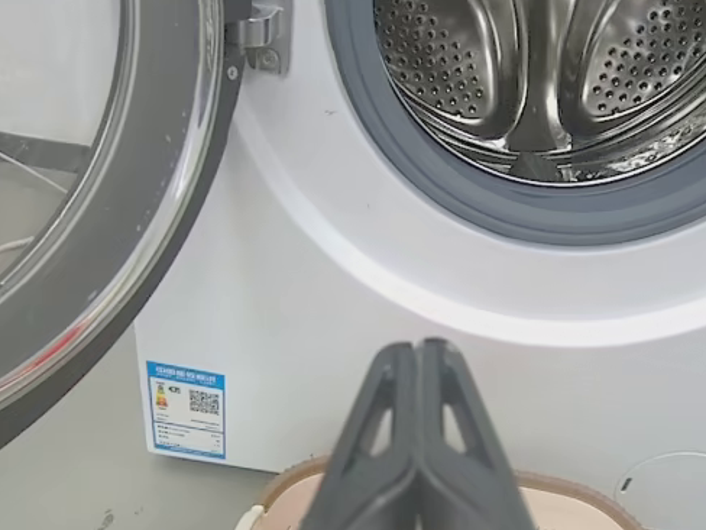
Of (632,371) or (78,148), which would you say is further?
(632,371)

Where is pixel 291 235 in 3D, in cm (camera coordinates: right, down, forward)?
(-4.4, -2.1, 52.3)

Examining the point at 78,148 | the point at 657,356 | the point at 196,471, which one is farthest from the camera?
the point at 196,471

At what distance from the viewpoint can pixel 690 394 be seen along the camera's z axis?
0.541 m

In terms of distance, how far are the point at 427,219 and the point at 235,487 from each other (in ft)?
1.124

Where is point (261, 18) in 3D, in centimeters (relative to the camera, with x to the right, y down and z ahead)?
(-5.5, -15.0, 45.2)

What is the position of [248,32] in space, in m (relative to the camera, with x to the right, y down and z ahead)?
(-0.061, -0.137, 0.438)

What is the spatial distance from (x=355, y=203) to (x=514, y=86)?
1.273 feet

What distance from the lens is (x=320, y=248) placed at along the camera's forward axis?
0.526 metres

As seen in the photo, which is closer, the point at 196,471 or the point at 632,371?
the point at 632,371

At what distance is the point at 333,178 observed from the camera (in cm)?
51.6

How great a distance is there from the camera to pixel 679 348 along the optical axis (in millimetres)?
520

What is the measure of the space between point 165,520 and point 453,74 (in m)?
0.566

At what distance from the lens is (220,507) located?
0.663 m

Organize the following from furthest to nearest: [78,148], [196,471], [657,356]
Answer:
[196,471]
[657,356]
[78,148]

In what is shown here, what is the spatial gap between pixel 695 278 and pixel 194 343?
39.9cm

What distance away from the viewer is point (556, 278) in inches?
20.73

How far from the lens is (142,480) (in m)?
0.689

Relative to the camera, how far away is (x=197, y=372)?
610 mm

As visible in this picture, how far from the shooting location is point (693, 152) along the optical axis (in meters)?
0.492

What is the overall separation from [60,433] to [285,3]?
500mm

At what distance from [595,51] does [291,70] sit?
0.426 meters

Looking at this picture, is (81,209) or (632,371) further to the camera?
(632,371)
